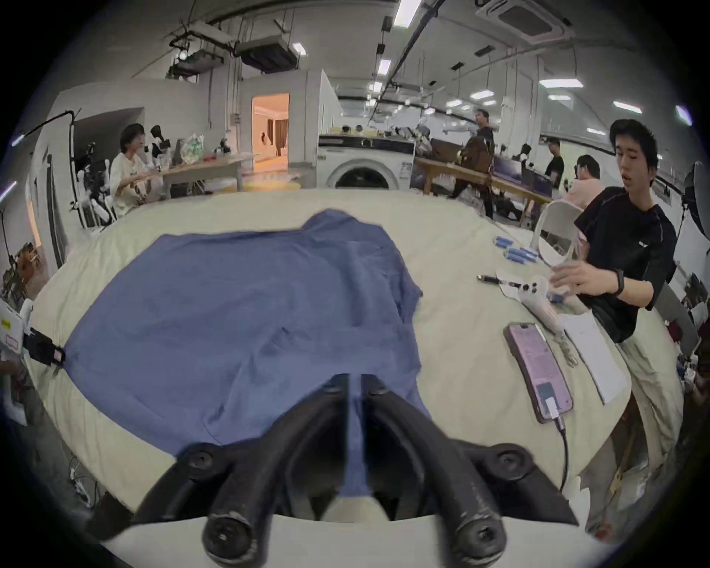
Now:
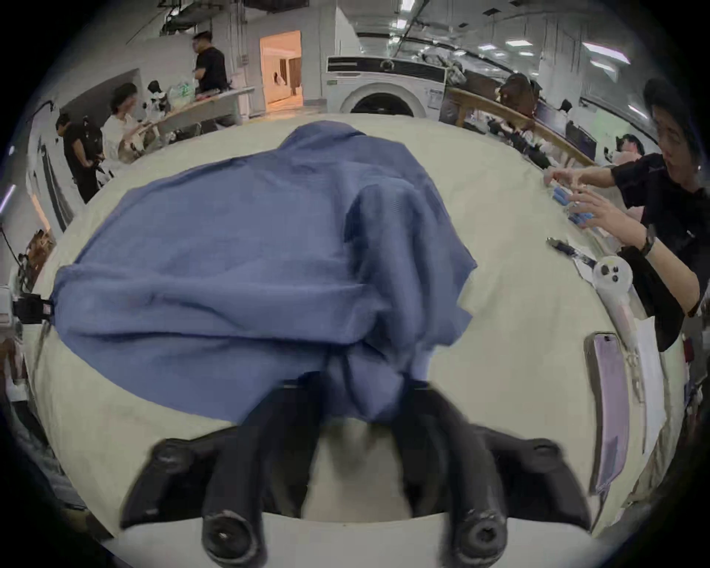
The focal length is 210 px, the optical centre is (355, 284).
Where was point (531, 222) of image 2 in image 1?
[467, 267]
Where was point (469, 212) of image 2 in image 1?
[422, 268]
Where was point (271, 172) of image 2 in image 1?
[300, 245]
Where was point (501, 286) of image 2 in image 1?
[438, 305]
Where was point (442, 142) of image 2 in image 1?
[409, 216]
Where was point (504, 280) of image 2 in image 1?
[441, 302]
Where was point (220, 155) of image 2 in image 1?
[246, 223]
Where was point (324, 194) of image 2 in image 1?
[338, 262]
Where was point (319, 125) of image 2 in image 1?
[328, 213]
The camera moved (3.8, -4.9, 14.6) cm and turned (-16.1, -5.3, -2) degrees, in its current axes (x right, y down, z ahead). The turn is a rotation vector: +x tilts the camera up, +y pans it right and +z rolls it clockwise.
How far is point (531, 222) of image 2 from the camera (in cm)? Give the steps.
Same point in image 1: (467, 267)
Lens distortion: too large to triangulate
Estimated depth ≈ 21.1 cm
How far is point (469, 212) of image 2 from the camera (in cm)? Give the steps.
Same point in image 1: (422, 268)
Lens distortion: too large to triangulate
Estimated depth ≈ 20.4 cm
